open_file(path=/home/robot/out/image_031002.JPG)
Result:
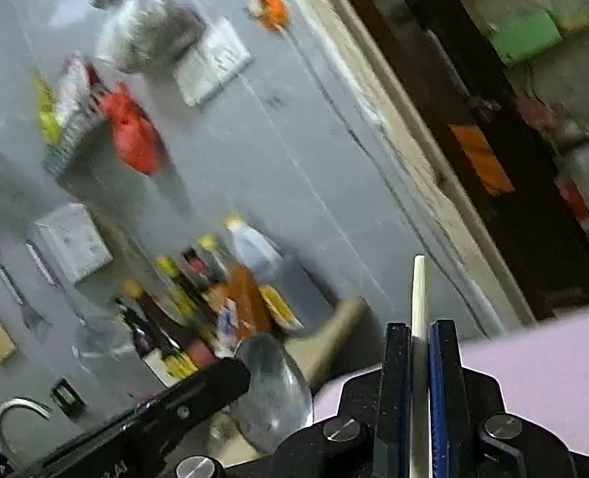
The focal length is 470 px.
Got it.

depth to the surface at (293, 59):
27.9 inches.
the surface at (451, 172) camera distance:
28.4 inches.
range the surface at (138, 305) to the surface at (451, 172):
28.0 inches.
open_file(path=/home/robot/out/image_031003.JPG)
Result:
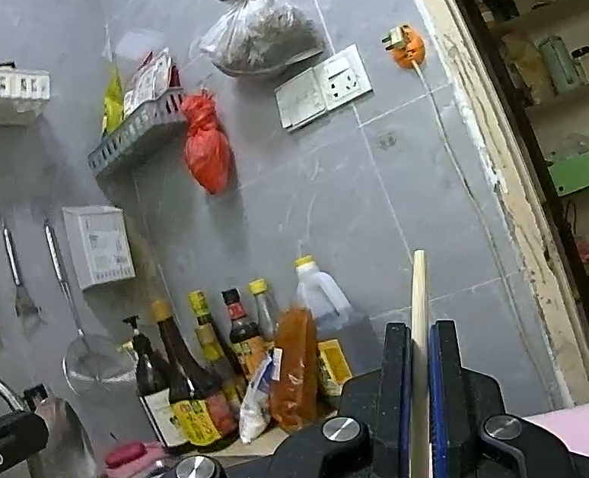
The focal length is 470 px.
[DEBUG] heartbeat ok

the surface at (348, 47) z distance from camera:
28.5 inches.
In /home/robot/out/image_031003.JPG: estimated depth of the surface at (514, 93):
57.1 inches.
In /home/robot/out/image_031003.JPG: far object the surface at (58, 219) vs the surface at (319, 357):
The surface at (58, 219).
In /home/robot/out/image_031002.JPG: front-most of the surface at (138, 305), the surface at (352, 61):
The surface at (352, 61).
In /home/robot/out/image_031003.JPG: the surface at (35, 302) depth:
31.2 inches.
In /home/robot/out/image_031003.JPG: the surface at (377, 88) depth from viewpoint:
27.9 inches.
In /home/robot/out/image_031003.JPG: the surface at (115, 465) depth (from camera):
30.0 inches.
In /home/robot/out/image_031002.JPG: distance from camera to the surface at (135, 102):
36.9 inches.
